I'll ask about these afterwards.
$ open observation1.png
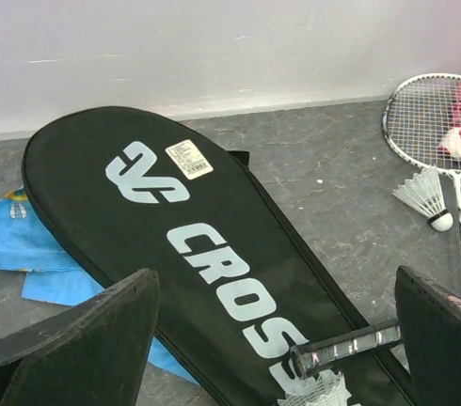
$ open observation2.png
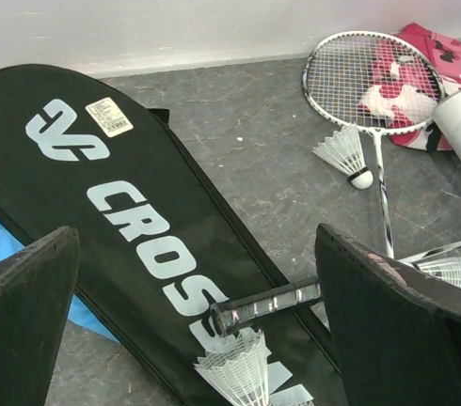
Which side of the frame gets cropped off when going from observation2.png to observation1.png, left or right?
right
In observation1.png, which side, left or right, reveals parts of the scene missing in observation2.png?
left
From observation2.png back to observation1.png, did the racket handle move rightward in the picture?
yes
